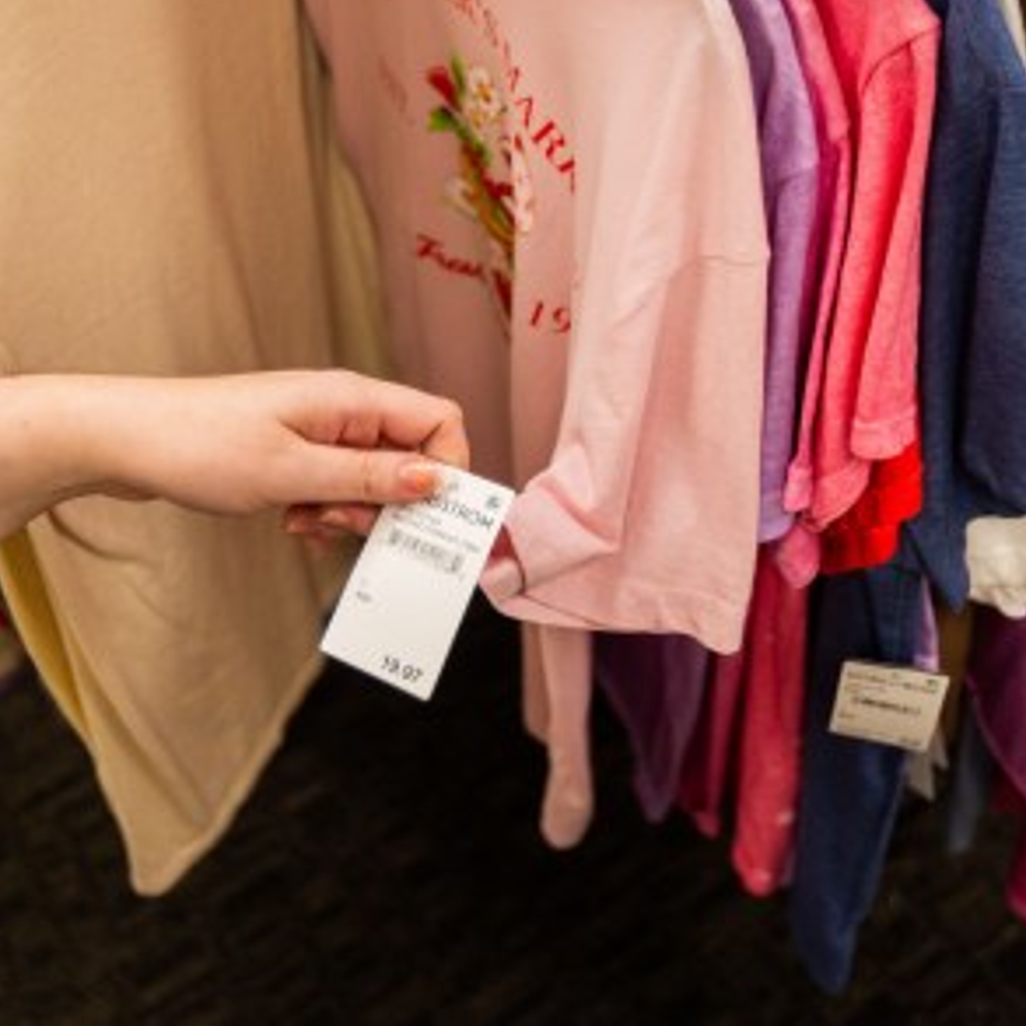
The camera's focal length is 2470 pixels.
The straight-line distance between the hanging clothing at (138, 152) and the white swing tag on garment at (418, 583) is 28.2 cm.
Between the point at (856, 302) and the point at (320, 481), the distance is 21.2 cm.
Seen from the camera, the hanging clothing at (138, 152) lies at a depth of 110.1 cm.
